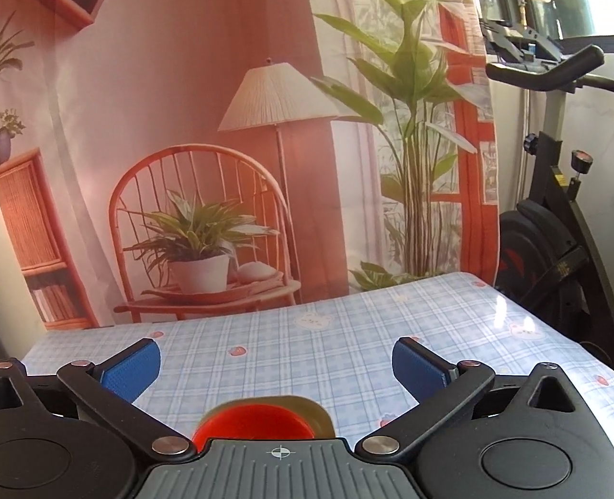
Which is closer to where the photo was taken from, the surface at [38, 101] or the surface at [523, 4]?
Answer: The surface at [38, 101].
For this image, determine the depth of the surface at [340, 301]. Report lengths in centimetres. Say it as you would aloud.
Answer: Sixty-seven centimetres.
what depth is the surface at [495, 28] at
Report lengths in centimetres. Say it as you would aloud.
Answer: Sixty-nine centimetres.
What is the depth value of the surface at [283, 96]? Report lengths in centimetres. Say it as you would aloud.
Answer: Sixty-eight centimetres.
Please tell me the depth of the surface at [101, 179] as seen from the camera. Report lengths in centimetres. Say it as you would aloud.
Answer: Seventy-one centimetres.
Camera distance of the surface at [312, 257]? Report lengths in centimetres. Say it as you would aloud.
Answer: Eighty-three centimetres.
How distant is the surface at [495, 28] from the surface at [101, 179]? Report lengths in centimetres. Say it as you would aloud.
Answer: One hundred two centimetres.
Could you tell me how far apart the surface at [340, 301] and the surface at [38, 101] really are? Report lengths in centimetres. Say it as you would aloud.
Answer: Eighty-two centimetres.
